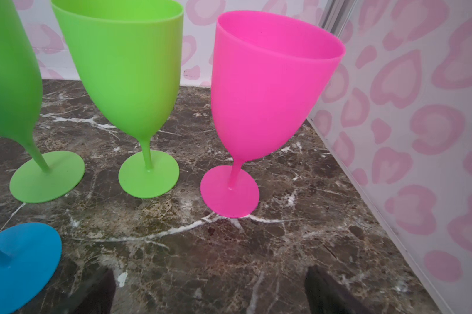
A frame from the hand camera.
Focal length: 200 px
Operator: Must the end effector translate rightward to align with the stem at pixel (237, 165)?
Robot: yep
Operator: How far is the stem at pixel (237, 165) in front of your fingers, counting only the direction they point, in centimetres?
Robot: roughly 12.1 centimetres
